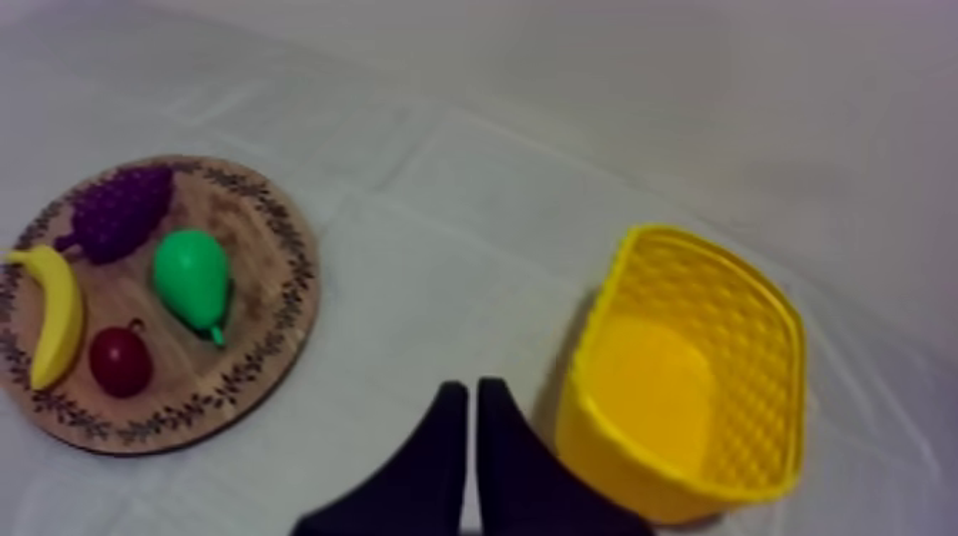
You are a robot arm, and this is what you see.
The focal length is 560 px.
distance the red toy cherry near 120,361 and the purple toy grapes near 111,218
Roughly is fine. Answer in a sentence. A straight line from the red toy cherry near 120,361 to the purple toy grapes near 111,218 would be 14 cm long.
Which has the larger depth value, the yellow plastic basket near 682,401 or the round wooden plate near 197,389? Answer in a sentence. In this photo, of the yellow plastic basket near 682,401 and the round wooden plate near 197,389, the more distant one is the yellow plastic basket.
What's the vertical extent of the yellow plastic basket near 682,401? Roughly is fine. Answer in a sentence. The yellow plastic basket near 682,401 rises 11 cm from the table.
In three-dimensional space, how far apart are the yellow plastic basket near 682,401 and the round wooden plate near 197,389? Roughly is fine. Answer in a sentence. Going straight from the yellow plastic basket near 682,401 to the round wooden plate near 197,389 covers 40 cm.
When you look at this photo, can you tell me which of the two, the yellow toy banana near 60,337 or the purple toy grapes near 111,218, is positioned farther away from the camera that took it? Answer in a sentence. Checking the yellow toy banana near 60,337 against the purple toy grapes near 111,218, the farther from the camera turns out to be the purple toy grapes.
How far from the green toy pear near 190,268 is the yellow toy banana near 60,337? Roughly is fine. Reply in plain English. Straight-line distance, the yellow toy banana near 60,337 to the green toy pear near 190,268: 12 cm.
